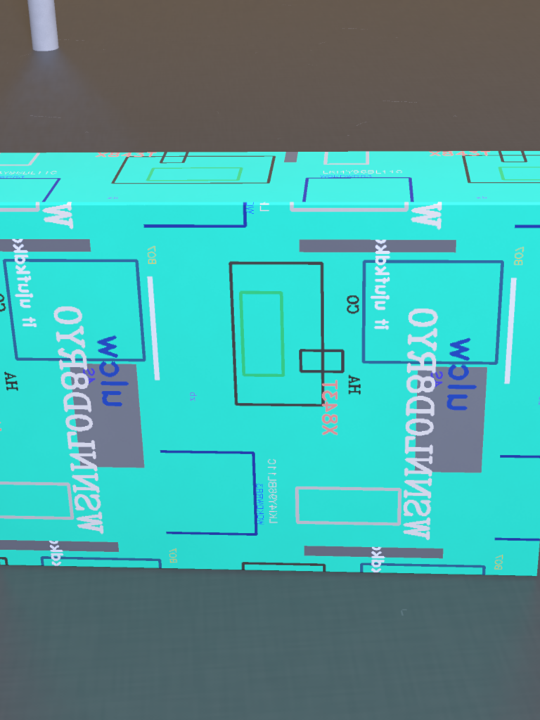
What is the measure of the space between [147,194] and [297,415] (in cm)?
10.0

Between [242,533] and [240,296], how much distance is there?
10.3 centimetres

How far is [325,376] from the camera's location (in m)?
0.472

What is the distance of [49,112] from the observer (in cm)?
115.0

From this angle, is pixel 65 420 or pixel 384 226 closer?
pixel 384 226

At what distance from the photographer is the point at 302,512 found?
49.9cm

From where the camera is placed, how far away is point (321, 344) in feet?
1.529

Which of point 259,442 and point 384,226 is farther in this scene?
point 259,442

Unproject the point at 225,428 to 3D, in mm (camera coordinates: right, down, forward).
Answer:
(-17, 26, 485)

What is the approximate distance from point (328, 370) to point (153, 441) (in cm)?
7.4

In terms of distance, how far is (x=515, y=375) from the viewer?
46.6 centimetres

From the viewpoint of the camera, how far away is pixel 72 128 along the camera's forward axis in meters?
1.101

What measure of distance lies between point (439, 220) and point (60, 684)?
0.213 m

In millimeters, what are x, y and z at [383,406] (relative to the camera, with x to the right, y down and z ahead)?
(42, 17, 476)

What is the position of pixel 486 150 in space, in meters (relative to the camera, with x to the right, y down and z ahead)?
(0.173, -0.167, 1.015)

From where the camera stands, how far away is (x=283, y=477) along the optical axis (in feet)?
1.616

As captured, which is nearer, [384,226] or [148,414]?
[384,226]

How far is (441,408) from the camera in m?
0.474

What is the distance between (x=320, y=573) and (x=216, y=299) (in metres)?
0.125

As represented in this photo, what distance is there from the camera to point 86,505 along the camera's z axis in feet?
1.656

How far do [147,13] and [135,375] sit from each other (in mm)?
1154
